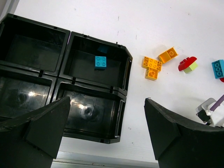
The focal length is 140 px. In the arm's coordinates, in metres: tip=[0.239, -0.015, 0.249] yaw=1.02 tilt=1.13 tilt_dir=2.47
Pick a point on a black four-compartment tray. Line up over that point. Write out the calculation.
Black four-compartment tray: at (63, 76)
Where the gripper would land: (88, 111)
Error right in the picture ≈ -0.065 m
Error up in the picture ≈ 0.070 m
Picture right, in the arm's axes = (cos(yaw), sin(yaw)) = (cos(1.02), sin(1.02)) = (0.523, 0.852)
Picture up, in the arm's axes = (-sin(yaw), cos(yaw)) = (-0.852, 0.523)
Move = error right * picture right + error up * picture up = -0.065 * (0.523, 0.852) + 0.070 * (-0.852, 0.523) = (-0.094, -0.019) m
Goal = tip + move = (0.239, -0.015) + (-0.094, -0.019) = (0.145, -0.034) m
Distance to move = sqrt((-0.094)^2 + (-0.019)^2) = 0.096 m
Lined up to begin with (within 0.02 m)? 0.096 >= 0.02, so no
